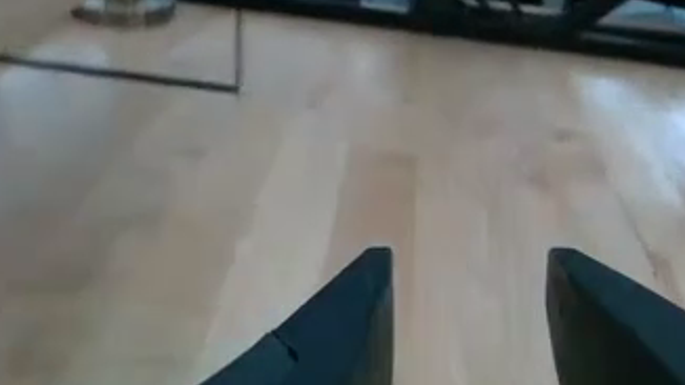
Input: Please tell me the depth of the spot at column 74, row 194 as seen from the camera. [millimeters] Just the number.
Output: 406
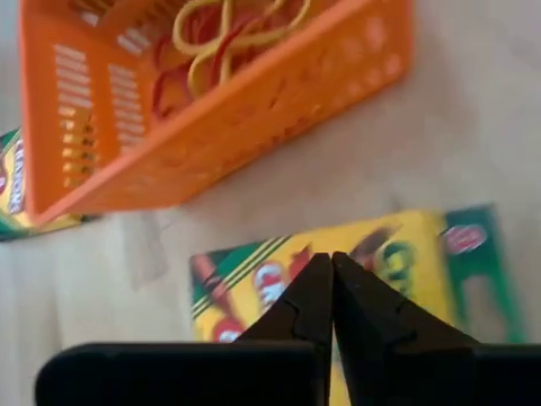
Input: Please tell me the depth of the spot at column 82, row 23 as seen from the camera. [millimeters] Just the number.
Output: 178
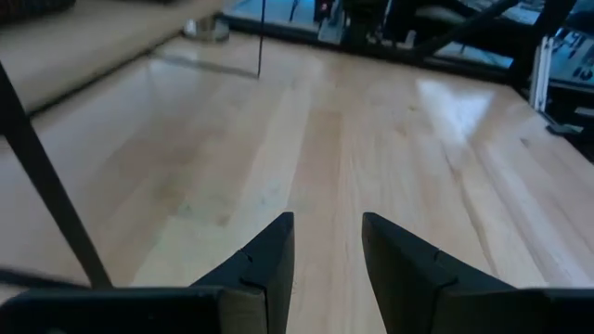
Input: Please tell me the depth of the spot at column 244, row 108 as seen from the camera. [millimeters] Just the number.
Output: 422
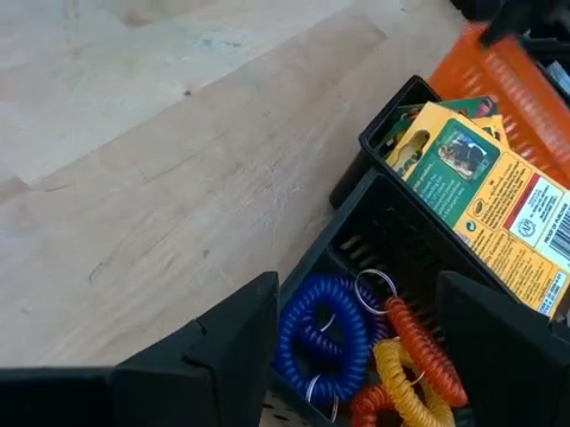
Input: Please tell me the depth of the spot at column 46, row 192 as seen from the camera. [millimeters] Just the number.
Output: 156
